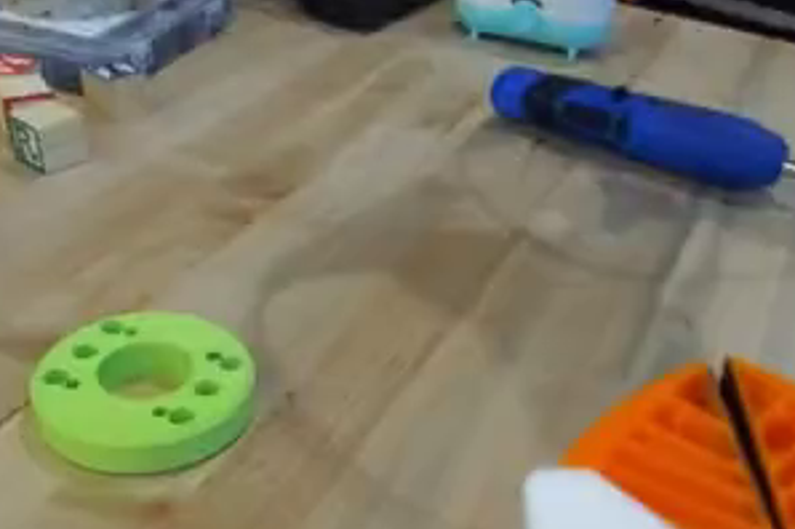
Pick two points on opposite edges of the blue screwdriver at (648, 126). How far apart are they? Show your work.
True size ≈ 4.2 cm
Endpoints: (638, 158), (658, 97)
Size in pixels = sqrt((658 - 638)^2 + (158 - 97)^2) = 64 px
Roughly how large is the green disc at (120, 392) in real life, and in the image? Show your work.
True size ≈ 8.6 cm
Endpoints: (30, 392), (252, 392)
Size in pixels = 252 - 30 = 222 px
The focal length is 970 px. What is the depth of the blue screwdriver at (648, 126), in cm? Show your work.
Depth = focal length * true size / size in pixels = 970 * 4.2 / 64 = 63.7 cm
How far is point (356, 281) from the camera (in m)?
0.51
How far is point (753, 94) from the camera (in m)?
0.79
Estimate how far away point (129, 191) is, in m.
0.56
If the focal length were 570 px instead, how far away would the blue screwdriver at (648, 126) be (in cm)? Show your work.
Depth = focal length * true size / size in pixels = 570 * 4.2 / 64 = 37.4 cm
